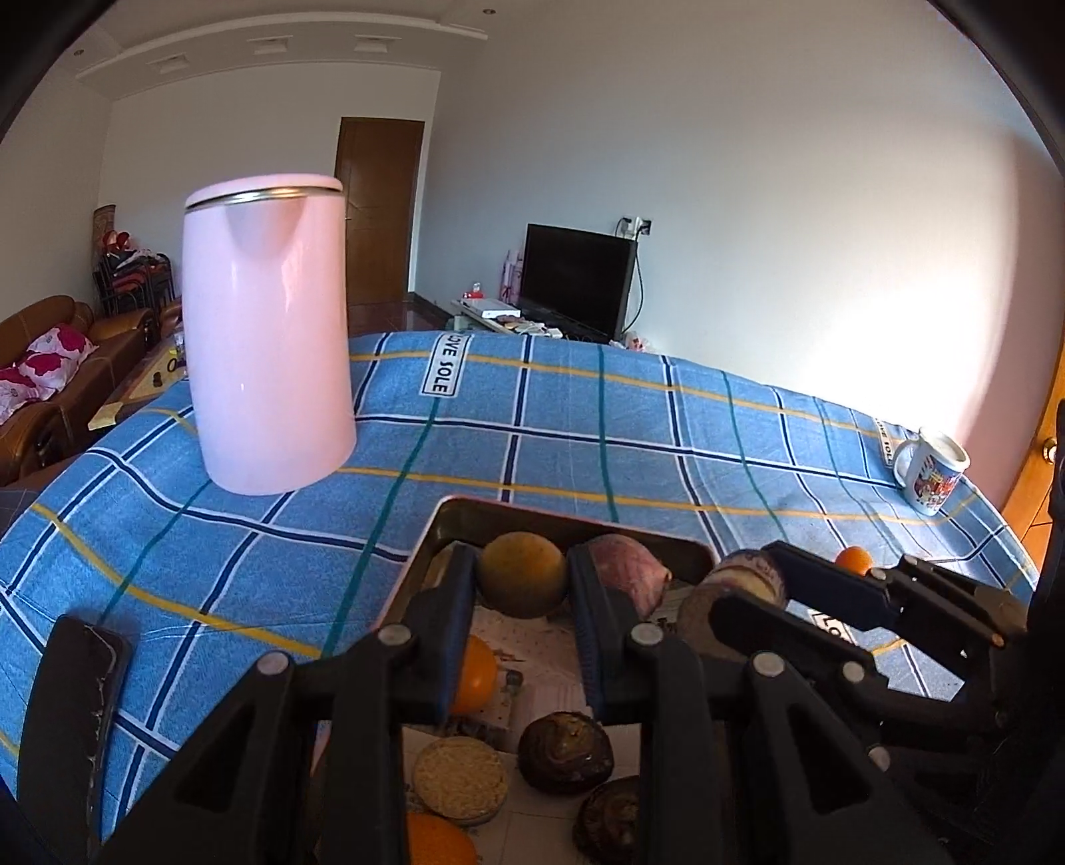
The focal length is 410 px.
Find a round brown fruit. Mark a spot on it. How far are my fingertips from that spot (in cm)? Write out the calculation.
Where the fingertips would meet: pixel (520, 561), depth: about 13.1 cm
Round brown fruit: pixel (519, 569), depth: about 10.8 cm
Ahead = object depth - fingertip depth = 10.8 - 13.1 = -2.3 cm
Right of the fingertips: about 0.0 cm
Down from the fingertips: about -0.4 cm
Total distance = sqrt(ahead^2 + right^2 + down^2) = sqrt((-2.3)^2 + 0.0^2 + (-0.4)^2) = 2.3 cm
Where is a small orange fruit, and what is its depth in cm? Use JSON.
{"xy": [474, 689], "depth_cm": 14.0}
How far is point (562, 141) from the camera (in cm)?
178.0
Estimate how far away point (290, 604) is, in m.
0.180
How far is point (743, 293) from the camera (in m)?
1.240
